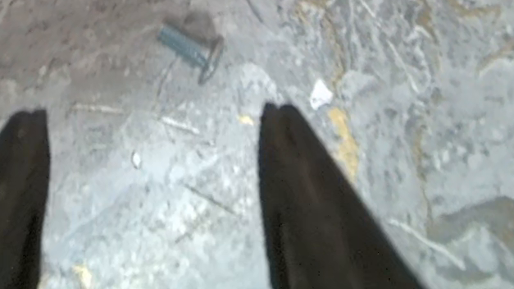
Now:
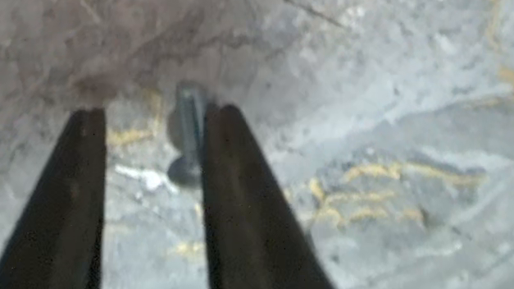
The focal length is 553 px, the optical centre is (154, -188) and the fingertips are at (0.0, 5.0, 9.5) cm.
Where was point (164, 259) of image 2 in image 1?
out of view
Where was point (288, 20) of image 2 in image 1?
[194, 207]
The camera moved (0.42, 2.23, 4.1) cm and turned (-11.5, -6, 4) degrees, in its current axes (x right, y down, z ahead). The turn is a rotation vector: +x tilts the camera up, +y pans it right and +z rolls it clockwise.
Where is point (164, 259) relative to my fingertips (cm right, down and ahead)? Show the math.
Match in image 1: out of view, so can't triangulate
Estimated depth ≈ 10.7 cm
Right of the camera ≈ 0.2 cm
Down from the camera ≈ 8.1 cm
Offset = (right, down, depth) - fingertips = (0.2, 8.1, 10.7) - (0.0, 5.0, 9.5) = (0.2, 3.1, 1.2) cm
Between the fingers? no
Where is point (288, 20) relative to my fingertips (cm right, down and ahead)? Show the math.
Match in image 1: (194, 207)
Lens distortion: small, but non-square pixels can throw off triangulation
Estimated depth ≈ 10.0 cm
Right of the camera ≈ 2.4 cm
Down from the camera ≈ 3.5 cm
Offset = (right, down, depth) - fingertips = (2.4, 3.5, 10.0) - (0.0, 5.0, 9.5) = (2.4, -1.5, 0.5) cm
Between the fingers? maybe
